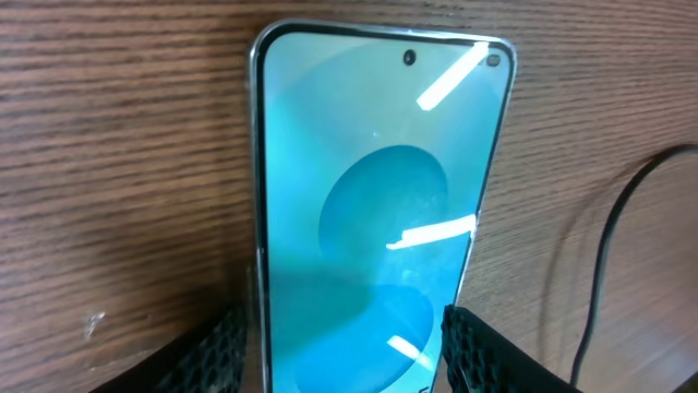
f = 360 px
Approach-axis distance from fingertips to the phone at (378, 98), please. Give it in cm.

Approx. 1.5 centimetres

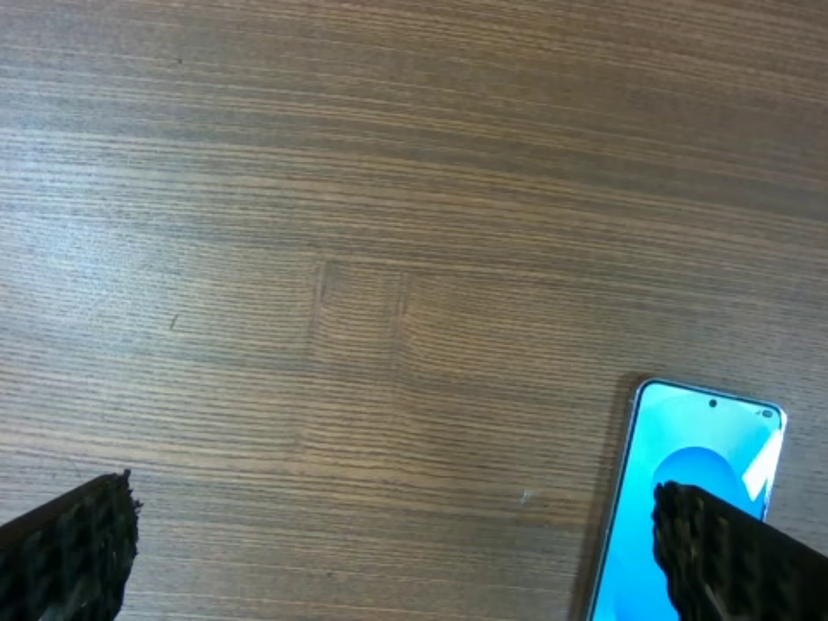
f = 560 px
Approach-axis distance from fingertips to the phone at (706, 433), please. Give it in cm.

Approx. 12.9 centimetres

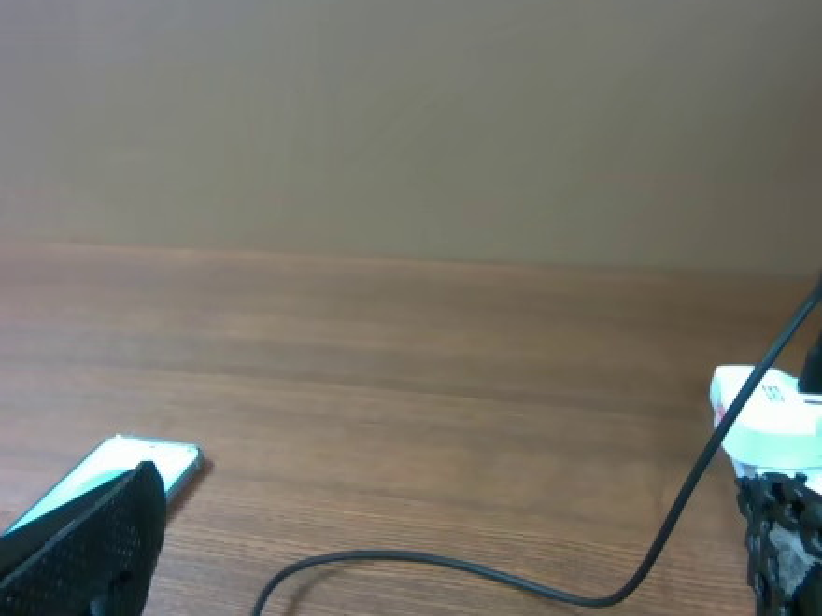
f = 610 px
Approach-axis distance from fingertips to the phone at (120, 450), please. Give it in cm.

Approx. 21.7 centimetres

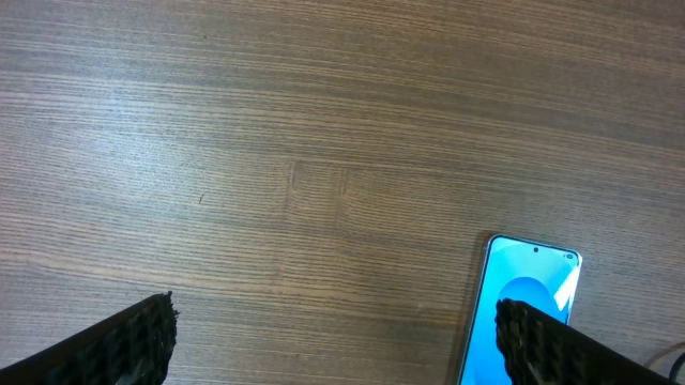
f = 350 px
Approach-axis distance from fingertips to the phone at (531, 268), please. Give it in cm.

Approx. 12.9 centimetres

